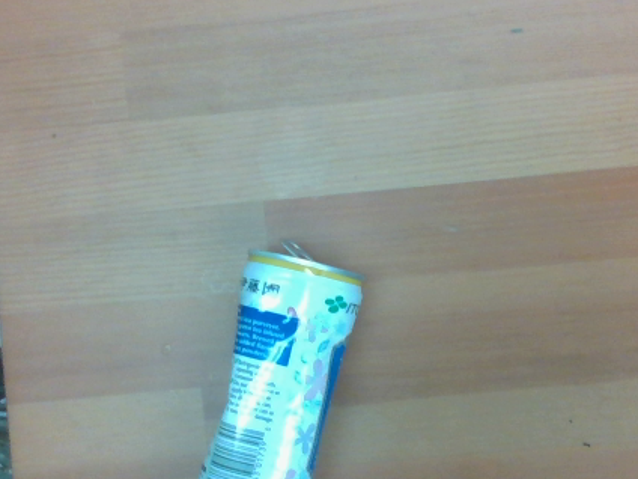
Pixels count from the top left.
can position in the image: x=271, y=433
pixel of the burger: Not in the image
